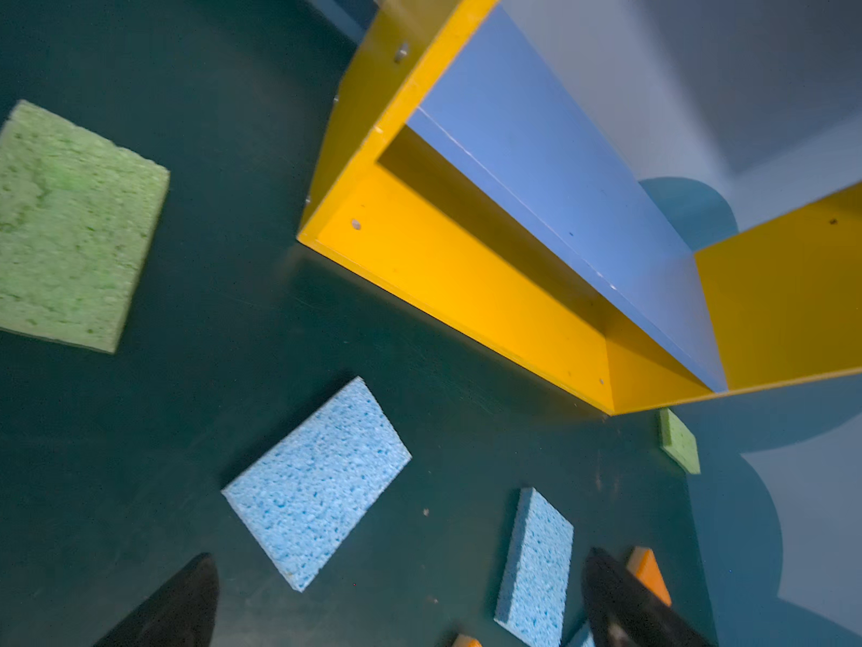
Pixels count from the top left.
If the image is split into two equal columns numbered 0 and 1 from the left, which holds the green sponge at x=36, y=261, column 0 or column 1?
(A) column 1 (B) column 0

(B)

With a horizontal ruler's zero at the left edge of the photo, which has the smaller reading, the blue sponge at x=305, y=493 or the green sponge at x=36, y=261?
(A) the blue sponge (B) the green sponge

(B)

